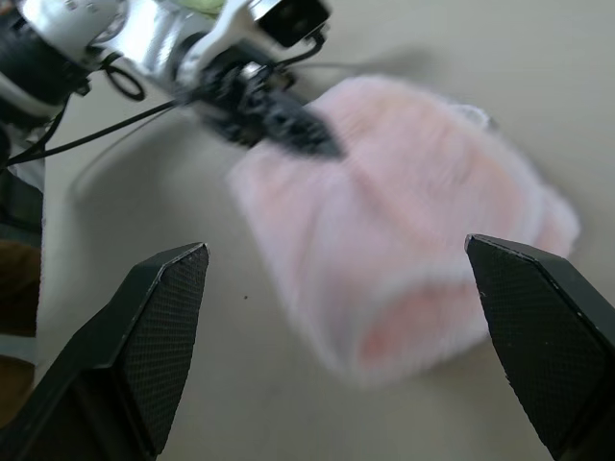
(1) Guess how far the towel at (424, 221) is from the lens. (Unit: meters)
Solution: 0.165m
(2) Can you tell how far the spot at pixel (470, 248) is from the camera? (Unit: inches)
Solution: 4.0in
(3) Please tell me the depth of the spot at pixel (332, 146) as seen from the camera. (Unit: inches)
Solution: 8.4in
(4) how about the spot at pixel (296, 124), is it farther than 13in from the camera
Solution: No
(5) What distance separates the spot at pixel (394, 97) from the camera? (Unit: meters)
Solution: 0.223m
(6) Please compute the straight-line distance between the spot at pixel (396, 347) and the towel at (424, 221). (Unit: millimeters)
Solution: 55mm
